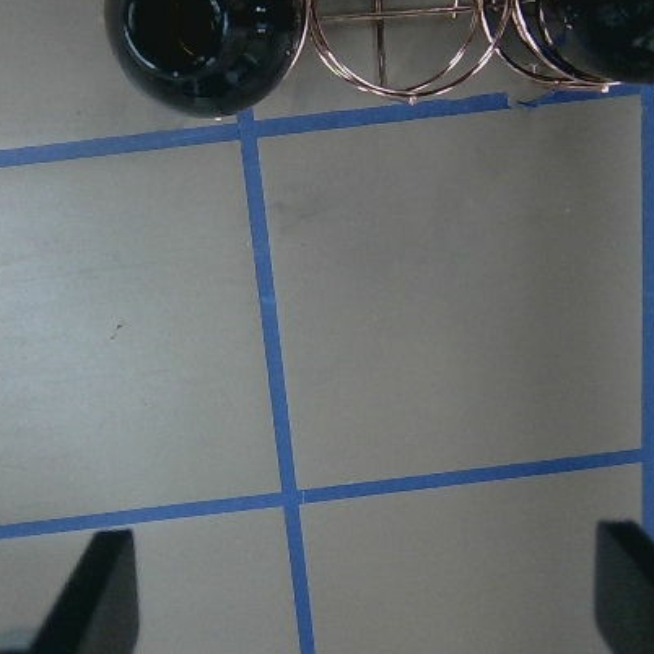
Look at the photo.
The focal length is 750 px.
The lateral shift required before the jaws line up with the bottle at pixel (205, 2) is 3.6 cm left.
In gripper coordinates, the vertical delta from the gripper's pointing axis to the bottle at pixel (205, 2) is 11.9 cm up.
The range from the camera to the bottle at pixel (205, 2) is 18.0 cm.
